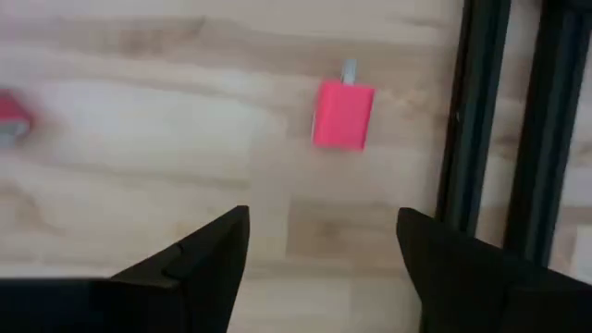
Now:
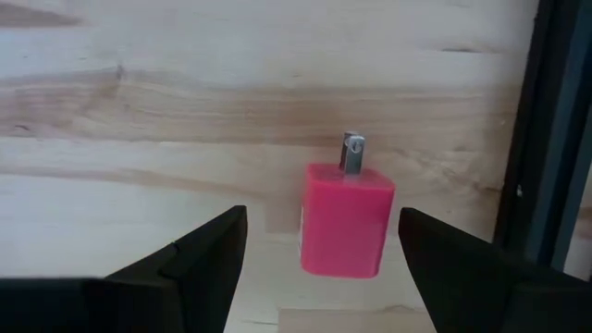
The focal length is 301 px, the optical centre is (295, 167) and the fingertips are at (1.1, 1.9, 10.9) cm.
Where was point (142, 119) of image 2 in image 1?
[214, 52]
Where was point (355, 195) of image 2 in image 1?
[351, 91]
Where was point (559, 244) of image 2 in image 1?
[480, 156]
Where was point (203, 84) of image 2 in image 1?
[255, 32]
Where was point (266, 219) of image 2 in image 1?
[288, 128]
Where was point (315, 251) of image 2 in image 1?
[324, 129]
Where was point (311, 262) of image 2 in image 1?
[321, 136]
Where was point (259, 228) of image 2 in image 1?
[283, 133]
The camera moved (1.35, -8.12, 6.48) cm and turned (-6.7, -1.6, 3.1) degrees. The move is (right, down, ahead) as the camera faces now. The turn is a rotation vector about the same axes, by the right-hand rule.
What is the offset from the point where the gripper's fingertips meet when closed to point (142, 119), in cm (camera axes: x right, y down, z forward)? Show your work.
In image 1: (214, 52)
Lens distortion: small
With the camera's turn undone = (214, 52) rotated by (6.7, 1.6, -3.1) degrees = (212, 15)
Disparity in y = 15 - 119 = -104 px
Pixels from centre = 15 - 167 = -152 px
Depth = (focal length * move down - pixels from centre * move ahead) / disparity = (301 * (-8.12) - (-152) * 6.48) / (-104) = (-2444.12 - (-984.96)) / (-104) = -1459.16 / (-104) = 14.0 cm
Right of the camera = (x - centre x) * depth / focal length = (142 - 295) * 14.0 / 301 = -7.1 cm
Down from the camera = (y - centre y) * depth / focal length = (119 - 167) * 14.0 / 301 = -2.2 cm
Offset = (right, down, depth) - fingertips = (-7.1, -2.2, 14.0) - (1.1, 1.9, 10.9) = (-8.2, -4.1, 3.1) cm
Between the fingers? no
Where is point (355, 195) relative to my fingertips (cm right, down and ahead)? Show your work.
In image 1: (351, 91)
Lens distortion: small
With the camera's turn undone = (351, 91) rotated by (6.7, 1.6, -3.1) degrees = (357, 48)
Disparity in y = 48 - 195 = -147 px
Pixels from centre = 48 - 167 = -119 px
Depth = (focal length * move down - pixels from centre * move ahead) / disparity = (301 * (-8.12) - (-119) * 6.48) / (-147) = (-2444.12 - (-771.12)) / (-147) = -1673 / (-147) = 11.4 cm
Right of the camera = (x - centre x) * depth / focal length = (355 - 295) * 11.4 / 301 = 2.3 cm
Down from the camera = (y - centre y) * depth / focal length = (195 - 167) * 11.4 / 301 = 1.1 cm
Offset = (right, down, depth) - fingertips = (2.3, 1.1, 11.4) - (1.1, 1.9, 10.9) = (1.2, -0.8, 0.5) cm
Between the fingers? maybe
